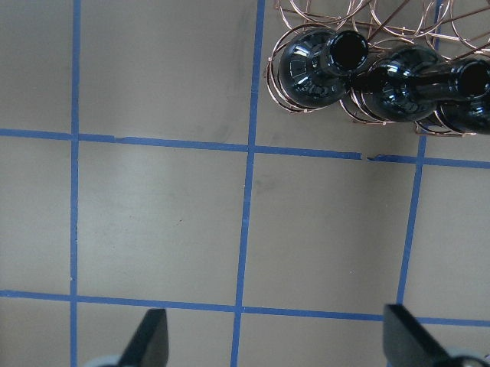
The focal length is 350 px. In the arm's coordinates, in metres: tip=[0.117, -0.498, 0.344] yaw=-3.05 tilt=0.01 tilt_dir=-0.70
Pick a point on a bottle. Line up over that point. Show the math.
Bottle: at (320, 59)
Going straight down, the gripper lands at: (257, 203)
Offset right in the picture ≈ 0.051 m
Offset up in the picture ≈ 0.148 m
Picture right, in the arm's axes = (cos(yaw), sin(yaw)) = (cos(-3.05), sin(-3.05)) = (-0.996, -0.091)
Picture up, in the arm's axes = (-sin(yaw), cos(yaw)) = (0.091, -0.996)
Move = offset right × picture right + offset up × picture up = 0.051 × (-0.996, -0.091) + 0.148 × (0.091, -0.996) = (-0.037, -0.152) m
Goal = tip + move = (0.117, -0.498) + (-0.037, -0.152) = (0.080, -0.650) m
Distance to move = √((-0.037)² + (-0.152)²) = 0.156 m
Lined up before moving (within 0.02 m)? 0.156 ≥ 0.02, so no
